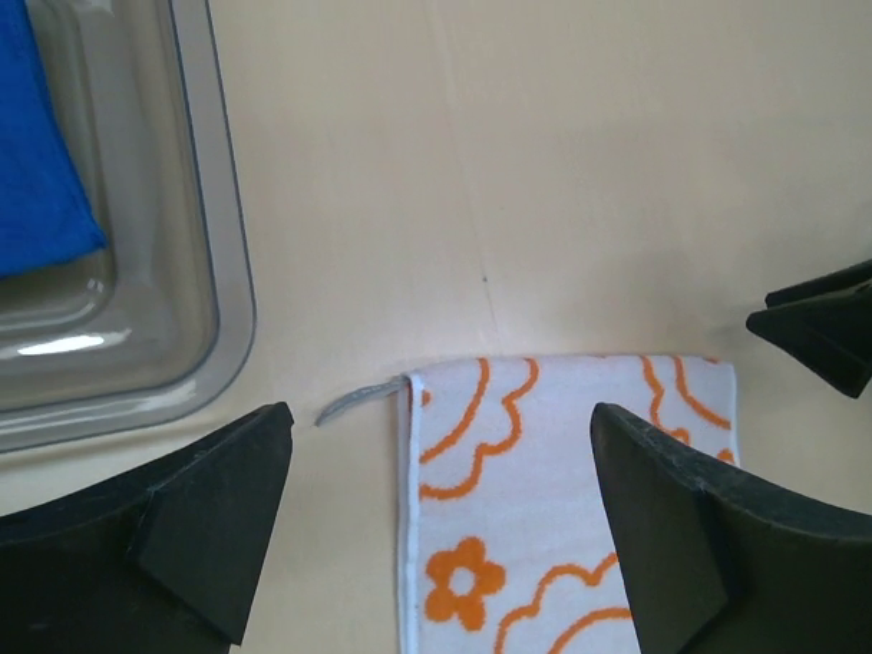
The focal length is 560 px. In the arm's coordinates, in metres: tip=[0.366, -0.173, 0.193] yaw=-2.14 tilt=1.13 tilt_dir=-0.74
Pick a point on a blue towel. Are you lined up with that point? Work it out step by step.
Blue towel: pixel (49, 228)
Going straight down, the gripper lands at: (349, 445)
Offset right in the picture: about -0.141 m
Offset up in the picture: about 0.091 m
Picture right, in the arm's axes = (cos(yaw), sin(yaw)) = (cos(-2.14), sin(-2.14)) = (-0.539, -0.842)
Picture up, in the arm's axes = (-sin(yaw), cos(yaw)) = (0.842, -0.539)
Move = offset right * picture right + offset up * picture up = -0.141 * (-0.539, -0.842) + 0.091 * (0.842, -0.539) = (0.153, 0.070) m
New position = tip + move = (0.366, -0.173) + (0.153, 0.070) = (0.519, -0.103) m
Distance to move = sqrt(0.153^2 + 0.070^2) = 0.168 m
Lined up (within 0.02 m)? 0.168 >= 0.02, so no
